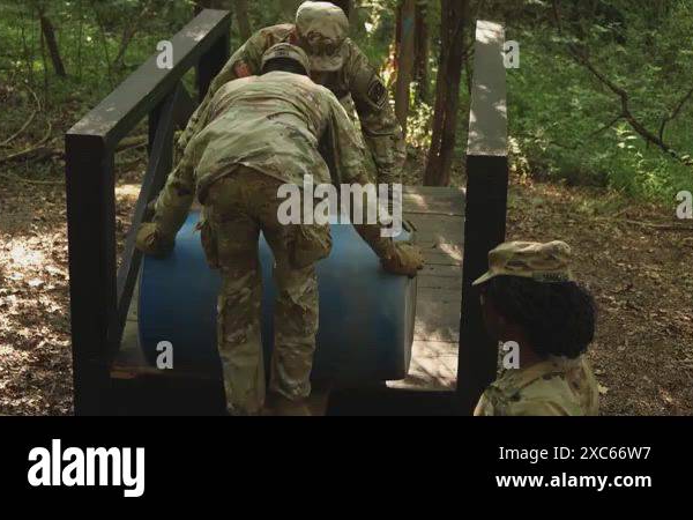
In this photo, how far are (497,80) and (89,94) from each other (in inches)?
278

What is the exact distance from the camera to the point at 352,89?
5129 millimetres

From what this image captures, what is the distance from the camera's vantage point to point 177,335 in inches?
158

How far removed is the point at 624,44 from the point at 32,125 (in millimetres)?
7903

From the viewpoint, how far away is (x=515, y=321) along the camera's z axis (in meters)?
2.60

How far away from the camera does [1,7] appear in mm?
9512

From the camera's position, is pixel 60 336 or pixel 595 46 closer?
pixel 60 336

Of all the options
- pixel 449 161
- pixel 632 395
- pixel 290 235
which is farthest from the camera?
pixel 449 161

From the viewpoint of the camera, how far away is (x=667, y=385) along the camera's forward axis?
236 inches

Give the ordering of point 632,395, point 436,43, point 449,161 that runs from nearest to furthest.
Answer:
1. point 632,395
2. point 449,161
3. point 436,43

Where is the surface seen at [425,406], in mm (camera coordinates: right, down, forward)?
(307, 566, 4225)

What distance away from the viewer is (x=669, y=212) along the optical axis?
30.2 ft

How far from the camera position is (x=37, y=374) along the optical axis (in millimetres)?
5498

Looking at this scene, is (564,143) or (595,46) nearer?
(564,143)

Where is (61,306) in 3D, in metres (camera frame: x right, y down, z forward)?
(-1.67, 0.28, 6.40)

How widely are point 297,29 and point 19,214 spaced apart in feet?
13.2

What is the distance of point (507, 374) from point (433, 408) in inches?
64.2

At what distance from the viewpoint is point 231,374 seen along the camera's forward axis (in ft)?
12.4

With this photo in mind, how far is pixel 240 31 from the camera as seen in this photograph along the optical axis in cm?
1052

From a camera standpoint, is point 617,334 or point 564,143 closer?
point 617,334

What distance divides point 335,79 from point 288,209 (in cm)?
162

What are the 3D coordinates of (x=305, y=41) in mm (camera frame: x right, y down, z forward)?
(-175, -936, 4659)

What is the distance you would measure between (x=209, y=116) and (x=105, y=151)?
39 centimetres
